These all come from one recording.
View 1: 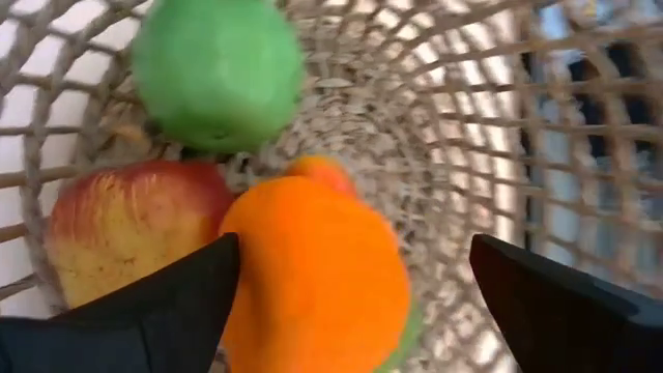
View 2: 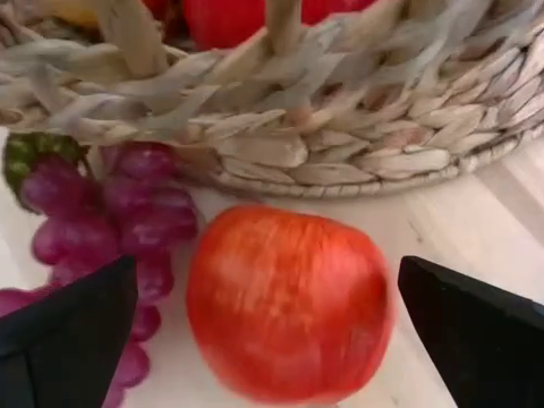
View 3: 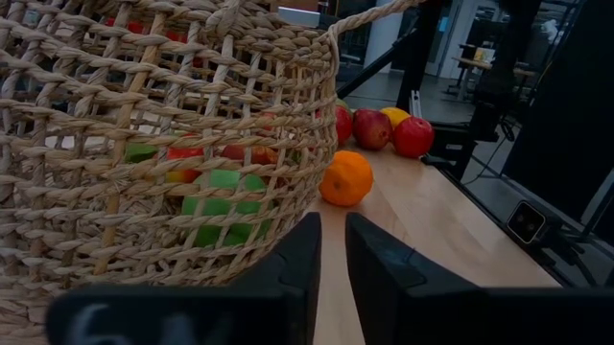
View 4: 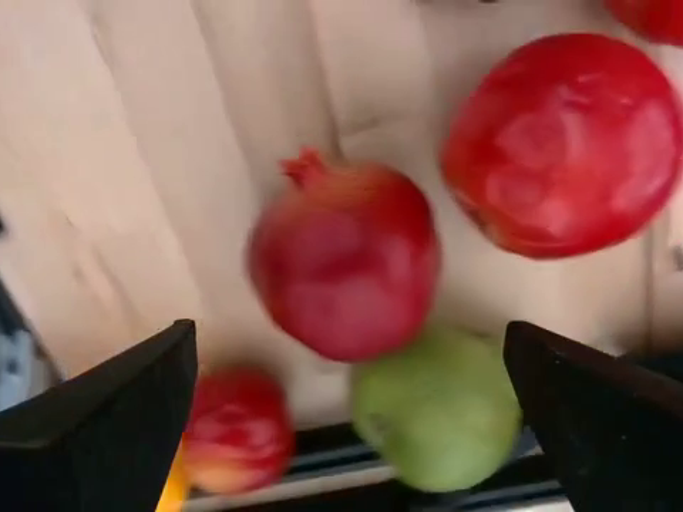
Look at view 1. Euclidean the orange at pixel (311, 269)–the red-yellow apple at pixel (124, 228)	2.7 inches
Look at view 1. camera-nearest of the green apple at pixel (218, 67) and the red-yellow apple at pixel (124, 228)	the red-yellow apple
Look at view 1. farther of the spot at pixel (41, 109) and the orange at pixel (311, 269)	the spot at pixel (41, 109)
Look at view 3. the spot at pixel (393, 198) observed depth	18.4 inches
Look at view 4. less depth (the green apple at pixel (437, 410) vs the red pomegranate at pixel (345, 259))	the red pomegranate
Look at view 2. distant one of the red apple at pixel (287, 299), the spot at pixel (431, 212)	the spot at pixel (431, 212)
